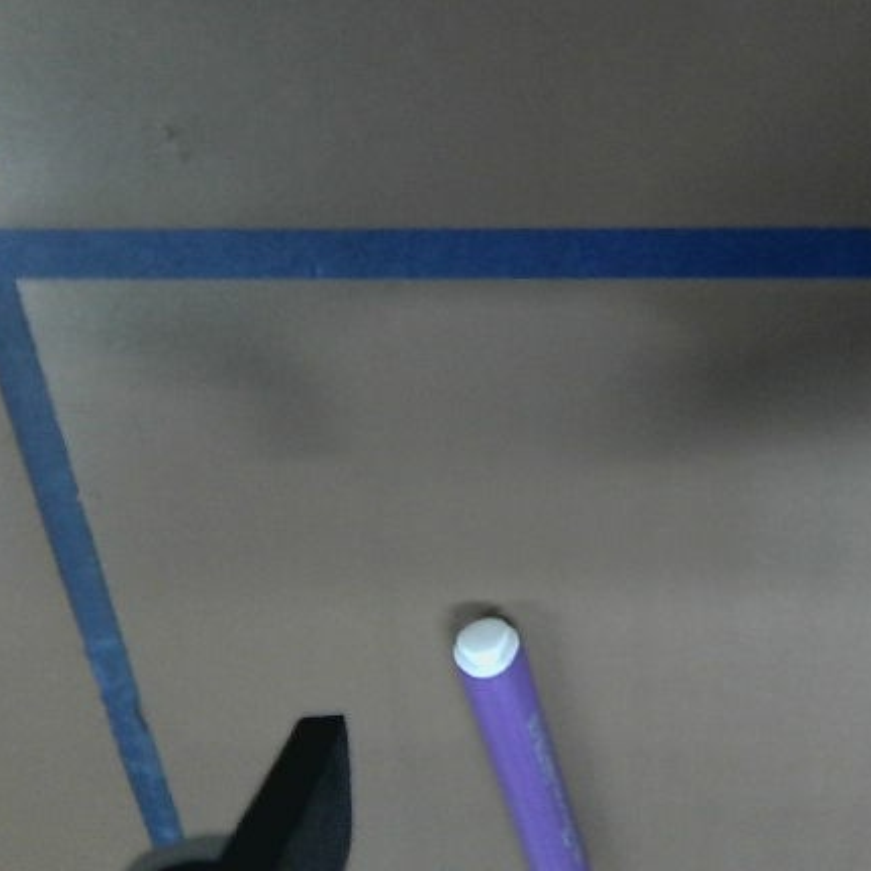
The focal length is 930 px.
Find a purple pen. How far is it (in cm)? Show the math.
Position in the image: (496, 680)
Edge pixels: (492, 758), (547, 739)
Size in the image = √((547 − 492)² + (758 − 739)²) = 58 px
Physical size ≈ 1.4 cm
Depth = focal length × physical size ÷ size in the image = 930 × 1.4 ÷ 58 = 22.4 cm
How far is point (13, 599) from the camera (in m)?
0.217
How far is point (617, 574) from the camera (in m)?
0.211
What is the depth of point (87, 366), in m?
0.189
